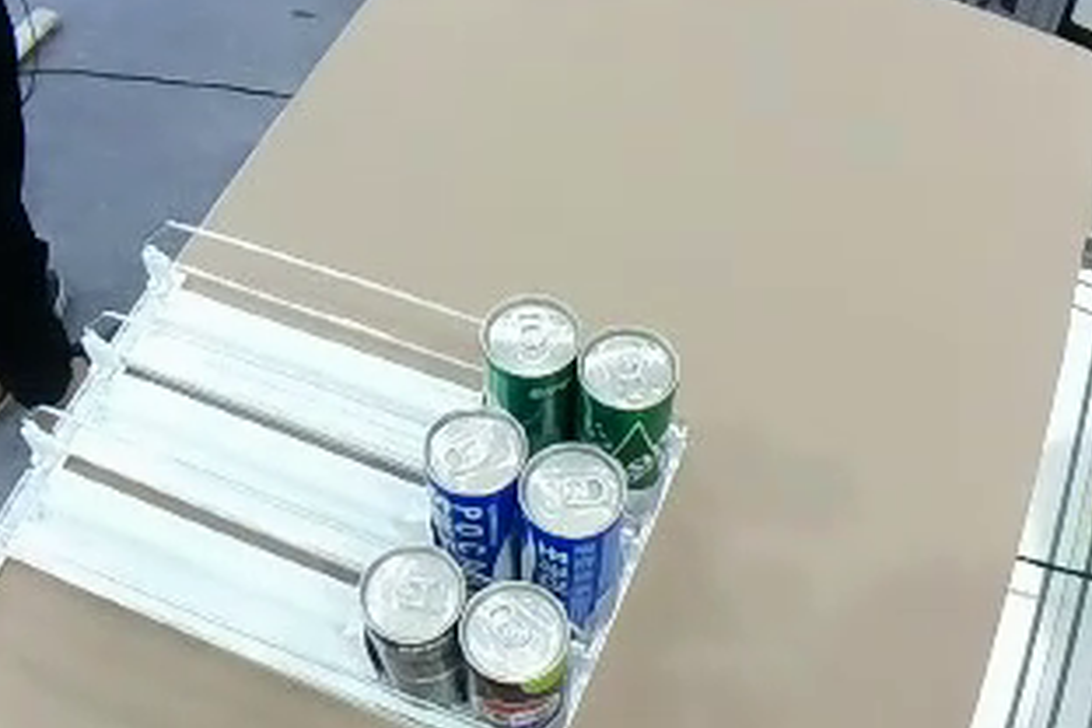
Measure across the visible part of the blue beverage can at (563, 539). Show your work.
Actual size ≈ 4.4 cm
Edge pixels: (530, 539), (621, 539)
Apparent size = 621 - 530 = 91 px
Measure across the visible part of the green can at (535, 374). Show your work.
Actual size ≈ 4.5 cm
Edge pixels: (488, 374), (575, 374)
Apparent size = 575 - 488 = 87 px
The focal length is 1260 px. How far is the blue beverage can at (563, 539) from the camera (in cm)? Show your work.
Depth = focal length · actual size / apparent size = 1260 · 4.4 / 91 = 60.9 cm
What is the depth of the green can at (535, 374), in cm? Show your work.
Depth = focal length · actual size / apparent size = 1260 · 4.5 / 87 = 65.2 cm
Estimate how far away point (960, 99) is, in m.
0.914
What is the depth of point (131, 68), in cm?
222.2
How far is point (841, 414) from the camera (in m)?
0.785
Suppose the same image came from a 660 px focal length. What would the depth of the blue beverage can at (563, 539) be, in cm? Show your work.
Depth = focal length · actual size / apparent size = 660 · 4.4 / 91 = 31.9 cm
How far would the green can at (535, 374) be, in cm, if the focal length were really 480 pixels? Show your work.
Depth = focal length · actual size / apparent size = 480 · 4.5 / 87 = 24.8 cm
